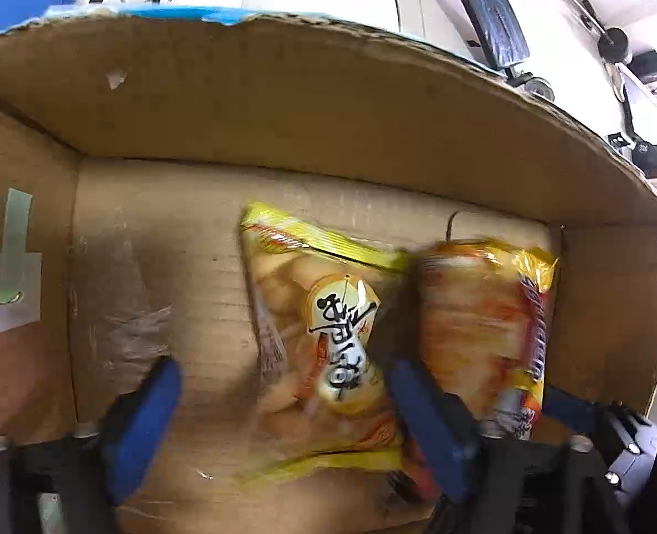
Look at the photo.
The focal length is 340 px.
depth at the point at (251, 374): 15.7 centimetres.
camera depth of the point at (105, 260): 13.3 centimetres.
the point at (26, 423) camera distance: 8.8 centimetres.
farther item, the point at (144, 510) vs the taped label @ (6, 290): The point at (144, 510).
